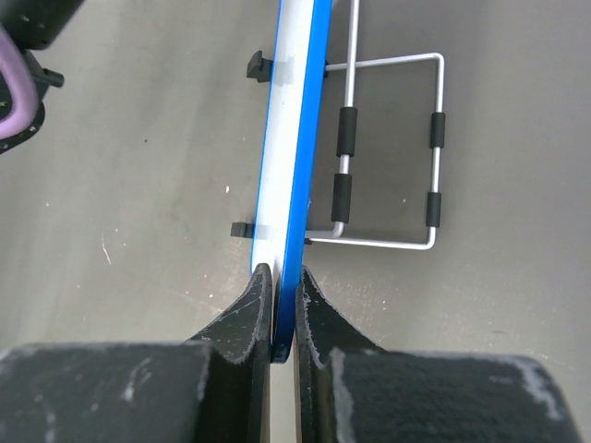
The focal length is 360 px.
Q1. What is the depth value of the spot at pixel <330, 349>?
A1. 72 millimeters

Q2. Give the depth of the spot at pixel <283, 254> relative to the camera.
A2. 118 millimeters

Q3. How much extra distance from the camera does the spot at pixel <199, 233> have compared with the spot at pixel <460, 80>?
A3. 90 millimeters

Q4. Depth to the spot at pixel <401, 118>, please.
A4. 291 millimeters

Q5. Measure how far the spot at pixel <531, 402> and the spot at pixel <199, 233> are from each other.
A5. 354 millimeters

